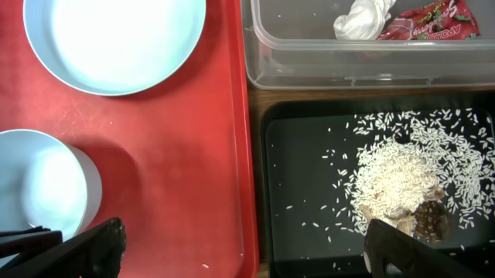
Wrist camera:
Is the black tray at pixel (309,155) positioned less than 360 millimeters from the arm's fingertips?
yes
How far ahead of the fingertips, along the gripper's axis, is the rice at pixel (394,181)?
145 millimeters
left or right for the rice at pixel (394,181)
right
